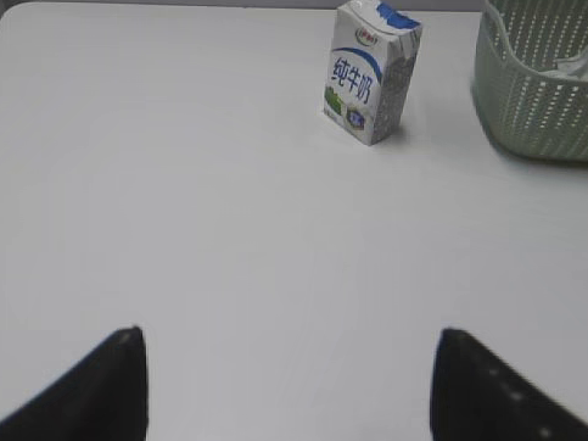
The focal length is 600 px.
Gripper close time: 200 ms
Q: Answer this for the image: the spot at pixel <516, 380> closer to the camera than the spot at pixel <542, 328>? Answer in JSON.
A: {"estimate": true}
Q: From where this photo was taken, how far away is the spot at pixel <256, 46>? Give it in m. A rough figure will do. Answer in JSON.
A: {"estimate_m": 0.63}
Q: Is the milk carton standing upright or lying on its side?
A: Standing upright
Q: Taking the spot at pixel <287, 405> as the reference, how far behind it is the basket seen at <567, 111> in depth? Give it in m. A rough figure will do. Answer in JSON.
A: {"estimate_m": 0.10}
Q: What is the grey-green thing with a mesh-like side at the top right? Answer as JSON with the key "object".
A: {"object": "basket"}
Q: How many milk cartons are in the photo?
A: One
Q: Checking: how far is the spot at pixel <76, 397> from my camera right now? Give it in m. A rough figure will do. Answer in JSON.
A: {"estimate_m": 0.09}
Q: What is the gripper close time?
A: The gripper close time is 200 ms.
